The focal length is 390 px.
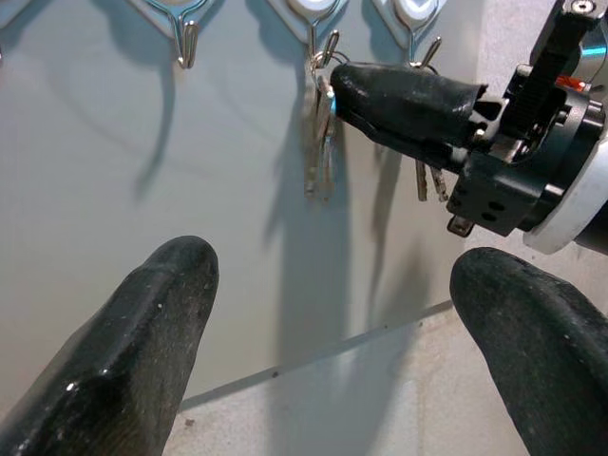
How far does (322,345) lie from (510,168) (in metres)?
0.152

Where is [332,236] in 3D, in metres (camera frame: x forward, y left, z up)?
(0.219, -0.013, -0.007)

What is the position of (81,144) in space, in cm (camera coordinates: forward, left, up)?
(14.8, 8.9, 3.1)

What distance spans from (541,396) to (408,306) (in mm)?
207

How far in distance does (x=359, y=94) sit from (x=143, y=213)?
0.107 m

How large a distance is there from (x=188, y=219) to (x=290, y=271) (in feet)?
0.208

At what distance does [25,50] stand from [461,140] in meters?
0.163

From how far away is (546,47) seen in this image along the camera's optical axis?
12.3cm

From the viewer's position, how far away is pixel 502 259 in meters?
0.086

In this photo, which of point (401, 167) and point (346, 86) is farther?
point (401, 167)

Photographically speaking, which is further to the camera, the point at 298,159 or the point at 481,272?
the point at 298,159

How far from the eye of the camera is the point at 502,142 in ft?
0.476

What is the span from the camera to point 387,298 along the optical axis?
0.257m

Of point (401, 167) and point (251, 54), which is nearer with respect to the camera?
point (251, 54)

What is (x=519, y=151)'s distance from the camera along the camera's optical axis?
0.143 m

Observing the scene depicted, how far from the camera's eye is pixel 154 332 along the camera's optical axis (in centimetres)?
6.3

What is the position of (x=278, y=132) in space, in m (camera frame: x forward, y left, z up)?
(0.187, 0.015, 0.044)

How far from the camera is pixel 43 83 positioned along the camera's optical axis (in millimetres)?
138

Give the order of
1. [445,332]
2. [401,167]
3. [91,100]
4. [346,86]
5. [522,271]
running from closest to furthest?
[522,271] → [91,100] → [346,86] → [401,167] → [445,332]

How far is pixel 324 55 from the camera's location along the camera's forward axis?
0.619 feet

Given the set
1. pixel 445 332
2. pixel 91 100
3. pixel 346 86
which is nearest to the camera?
pixel 91 100

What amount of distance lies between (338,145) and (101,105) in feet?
0.366

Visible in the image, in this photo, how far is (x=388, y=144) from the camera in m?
0.175
